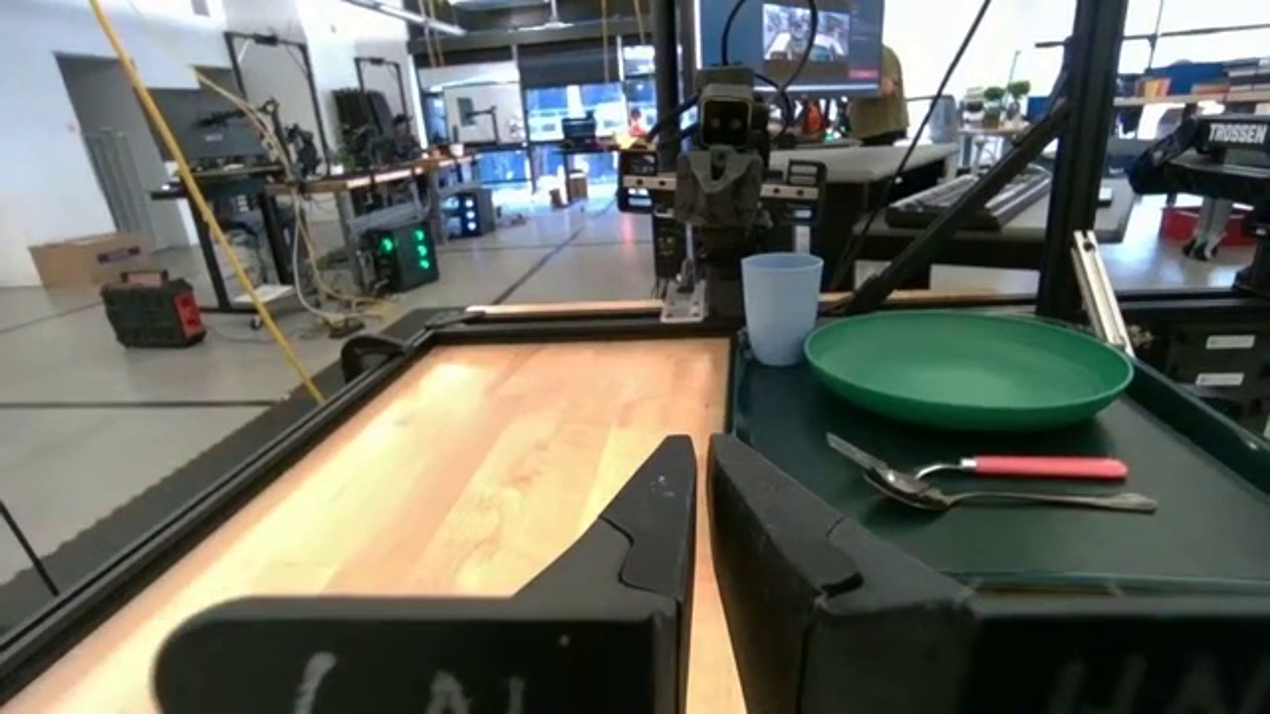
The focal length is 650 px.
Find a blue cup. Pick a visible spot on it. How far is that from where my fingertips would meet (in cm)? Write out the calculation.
Where the fingertips would meet: pixel (700, 475), depth ≈ 11.0 cm
Blue cup: pixel (778, 274), depth ≈ 62.4 cm
Forward = object depth - fingertip depth = 62.4 - 11.0 = 51.4 cm
Right of the fingertips ≈ 12.4 cm
Down from the fingertips ≈ -10.5 cm
Total distance = √(forward² + right² + down²) = √(51.4² + 12.4² + (-10.5)²) = 53.9 cm
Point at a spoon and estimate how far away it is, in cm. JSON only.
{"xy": [893, 482], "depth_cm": 42.4}
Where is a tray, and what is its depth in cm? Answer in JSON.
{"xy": [1187, 548], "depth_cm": 35.8}
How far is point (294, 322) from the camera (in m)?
4.142
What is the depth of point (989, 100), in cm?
444.0
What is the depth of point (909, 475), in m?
0.449
